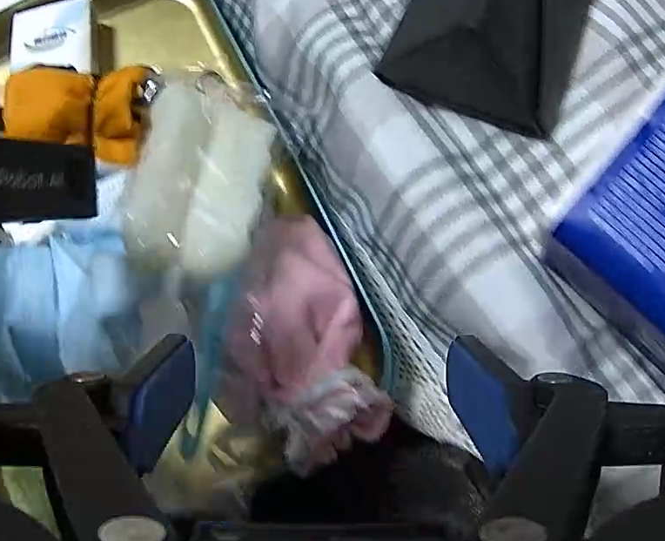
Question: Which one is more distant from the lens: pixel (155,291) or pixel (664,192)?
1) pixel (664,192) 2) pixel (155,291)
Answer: 2) pixel (155,291)

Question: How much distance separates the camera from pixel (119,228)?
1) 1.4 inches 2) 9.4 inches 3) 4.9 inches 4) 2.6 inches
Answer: 2) 9.4 inches

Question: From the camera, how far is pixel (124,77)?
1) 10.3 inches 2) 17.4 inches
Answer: 1) 10.3 inches

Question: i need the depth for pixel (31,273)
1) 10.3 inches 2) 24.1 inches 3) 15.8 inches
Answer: 1) 10.3 inches

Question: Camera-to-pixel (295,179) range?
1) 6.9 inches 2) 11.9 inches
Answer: 2) 11.9 inches

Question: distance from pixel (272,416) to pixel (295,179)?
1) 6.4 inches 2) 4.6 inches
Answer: 2) 4.6 inches

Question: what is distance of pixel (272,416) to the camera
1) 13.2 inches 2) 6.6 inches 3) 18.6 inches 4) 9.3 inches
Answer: 4) 9.3 inches

